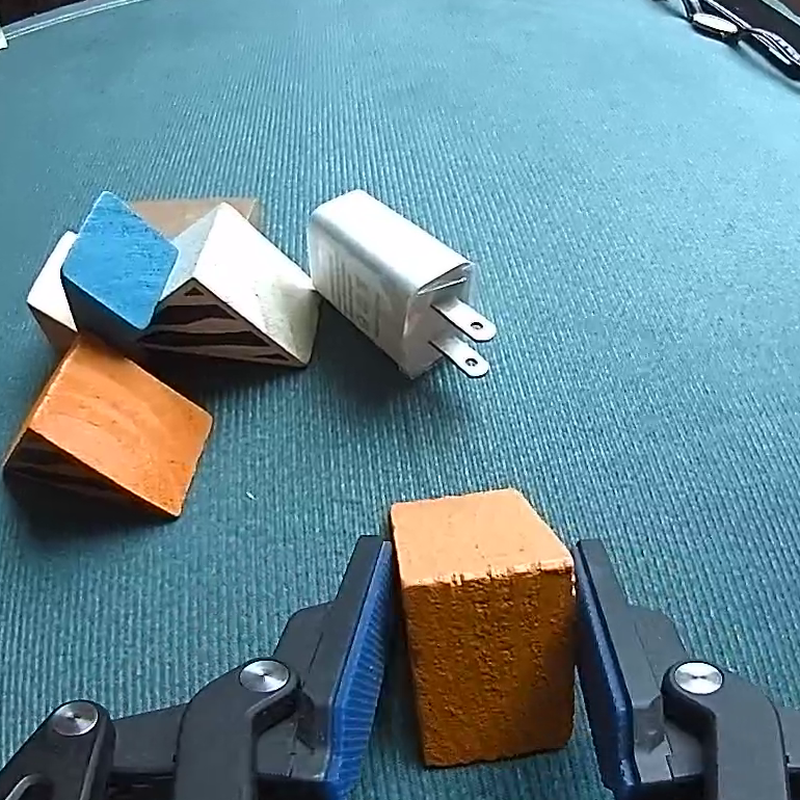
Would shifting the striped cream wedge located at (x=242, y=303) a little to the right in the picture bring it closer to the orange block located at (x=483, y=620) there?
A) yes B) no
A
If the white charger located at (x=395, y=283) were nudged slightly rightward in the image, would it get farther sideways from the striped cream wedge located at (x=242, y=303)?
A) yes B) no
A
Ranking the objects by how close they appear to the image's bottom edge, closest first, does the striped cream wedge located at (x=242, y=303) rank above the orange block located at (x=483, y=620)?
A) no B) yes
A
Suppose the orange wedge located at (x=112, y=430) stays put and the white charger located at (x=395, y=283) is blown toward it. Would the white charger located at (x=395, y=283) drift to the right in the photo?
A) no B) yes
A
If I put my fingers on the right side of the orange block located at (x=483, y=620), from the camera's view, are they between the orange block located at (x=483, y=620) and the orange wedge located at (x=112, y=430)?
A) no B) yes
A
